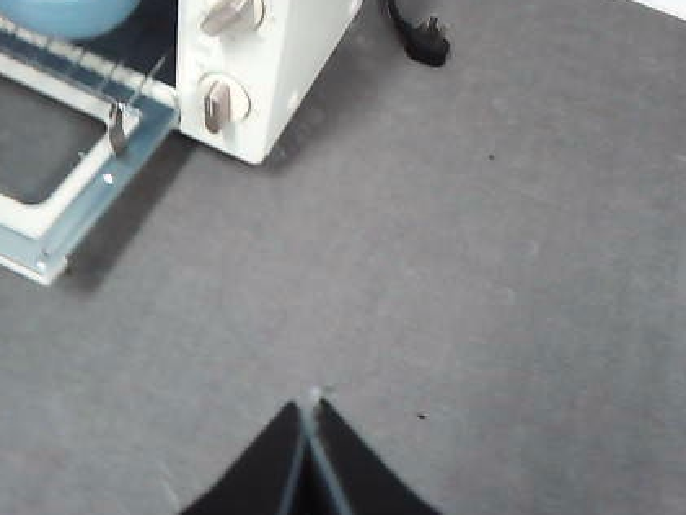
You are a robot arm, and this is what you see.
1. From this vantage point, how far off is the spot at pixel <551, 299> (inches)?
About 21.6 in
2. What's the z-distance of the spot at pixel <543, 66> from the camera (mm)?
About 694 mm
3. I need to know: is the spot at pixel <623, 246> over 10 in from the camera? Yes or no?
Yes
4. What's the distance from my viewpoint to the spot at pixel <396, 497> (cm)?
About 9.4 cm
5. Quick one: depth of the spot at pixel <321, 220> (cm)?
About 54.3 cm
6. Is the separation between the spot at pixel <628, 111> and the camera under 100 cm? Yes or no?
Yes
